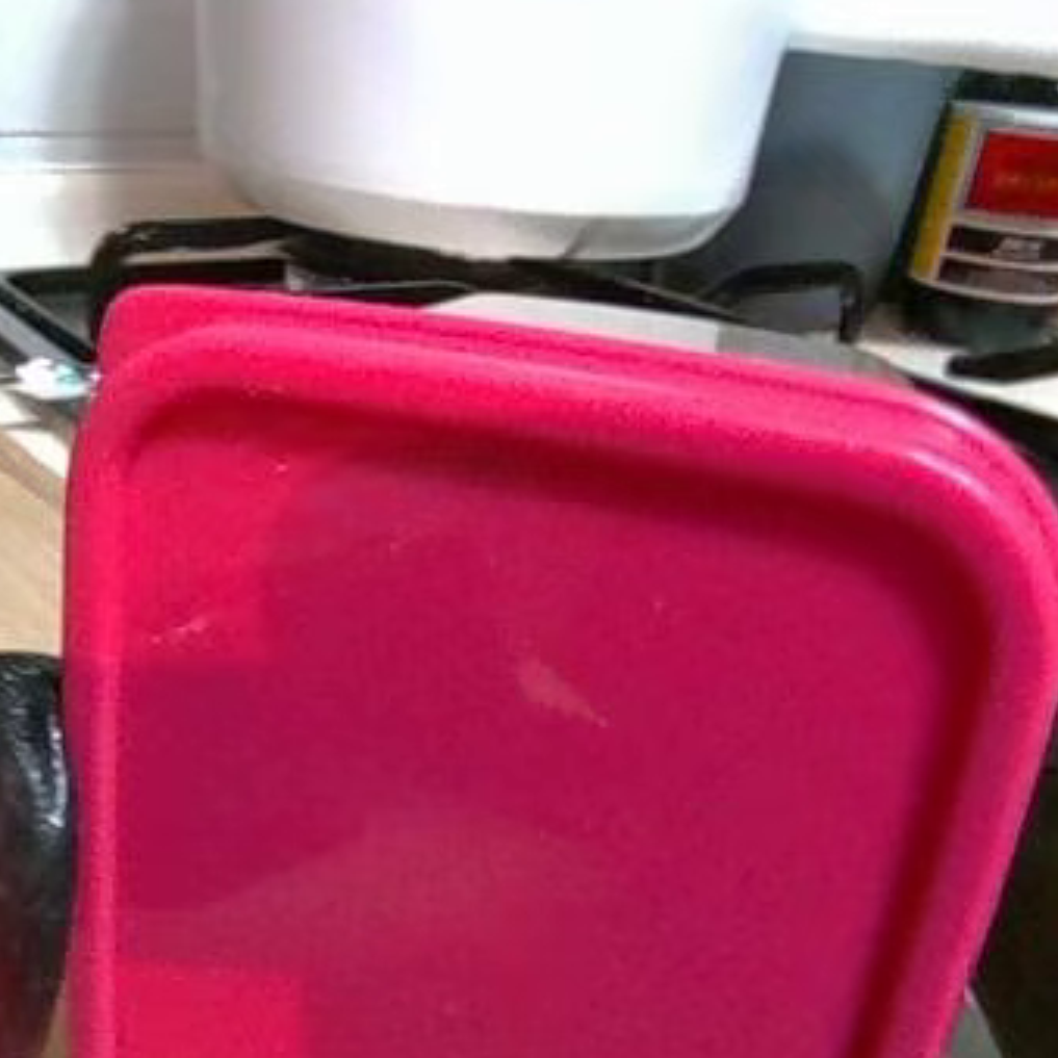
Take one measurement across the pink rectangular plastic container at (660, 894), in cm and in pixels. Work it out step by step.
Actual size: about 6.0 cm
Edge pixels: (83, 818), (981, 937)
Apparent size = sqrt((981 - 83)^2 + (937 - 818)^2) = 906 px
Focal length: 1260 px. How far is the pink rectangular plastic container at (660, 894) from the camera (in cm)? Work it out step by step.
Distance from the camera = focal length * actual size / apparent size = 1260 * 6.0 / 906 = 8.3 cm
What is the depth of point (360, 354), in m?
0.076
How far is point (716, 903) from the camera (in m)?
0.081
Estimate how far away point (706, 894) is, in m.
0.081
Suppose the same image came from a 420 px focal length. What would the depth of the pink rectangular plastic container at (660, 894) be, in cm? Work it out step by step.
Distance from the camera = focal length * actual size / apparent size = 420 * 6.0 / 906 = 2.8 cm
